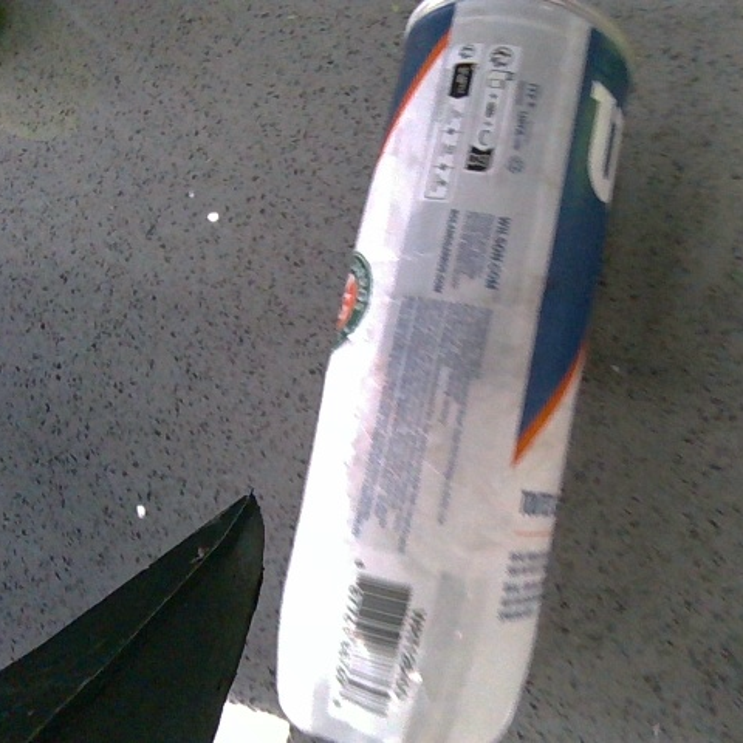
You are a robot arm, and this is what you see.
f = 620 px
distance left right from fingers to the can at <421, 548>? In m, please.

left 0.017 metres

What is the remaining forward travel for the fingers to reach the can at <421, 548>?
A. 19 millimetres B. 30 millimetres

B. 30 millimetres

